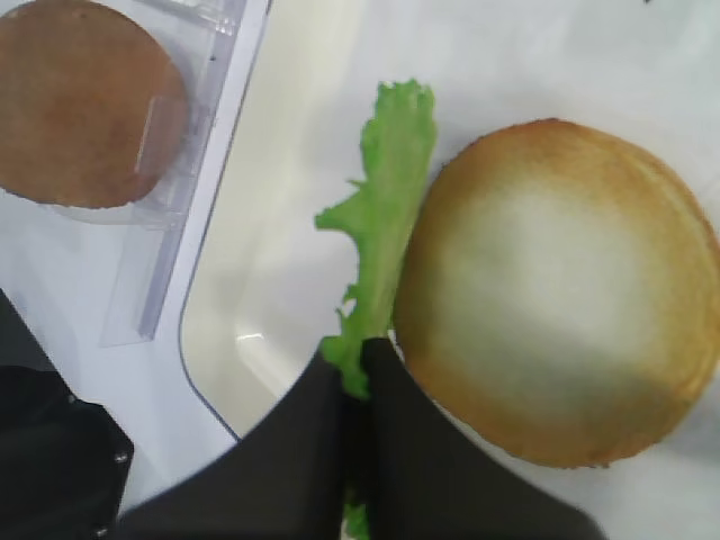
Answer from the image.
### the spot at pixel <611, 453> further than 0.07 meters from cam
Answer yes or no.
yes

